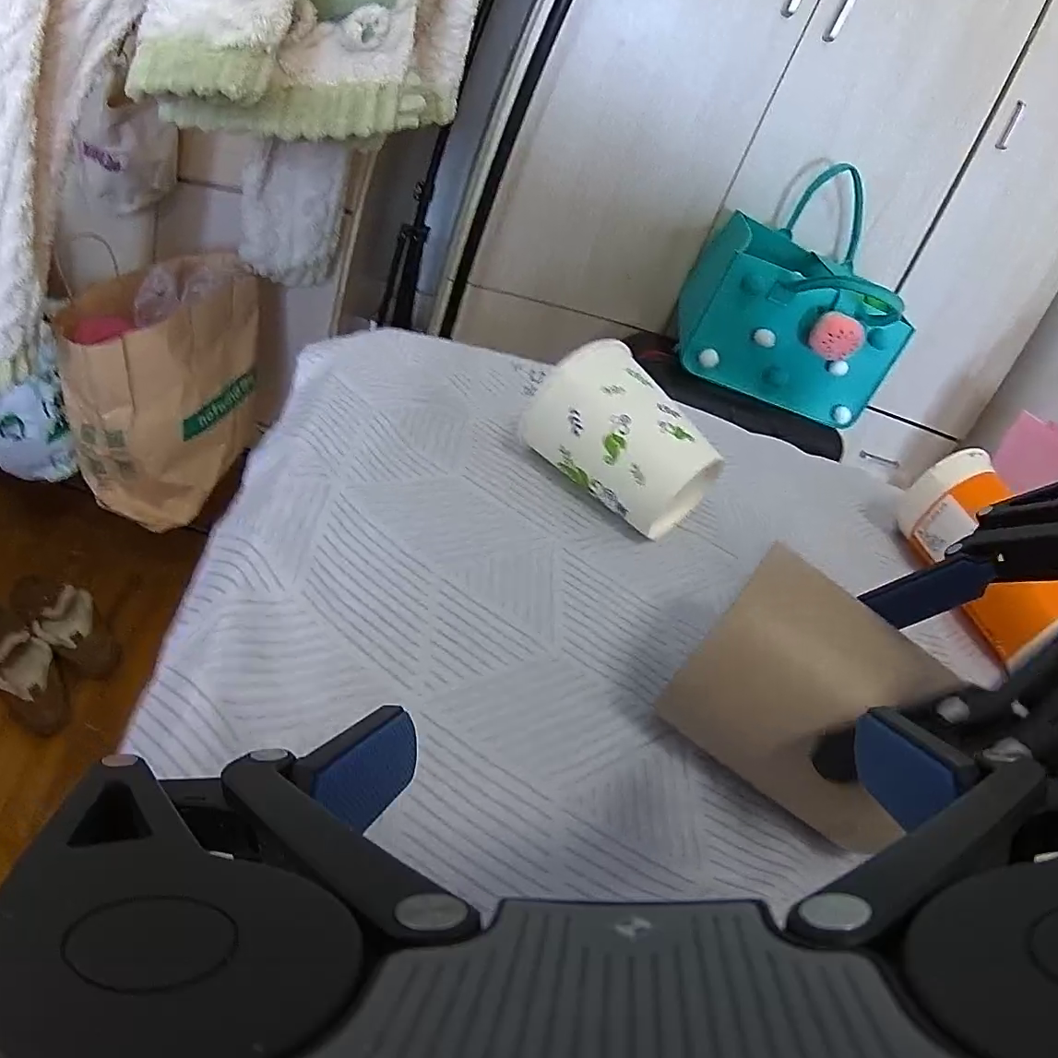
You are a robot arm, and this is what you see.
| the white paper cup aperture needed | 5.8 cm |
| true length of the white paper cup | 9.7 cm |
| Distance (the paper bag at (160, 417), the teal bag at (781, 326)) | 82.0 cm |
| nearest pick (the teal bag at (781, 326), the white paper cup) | the white paper cup |
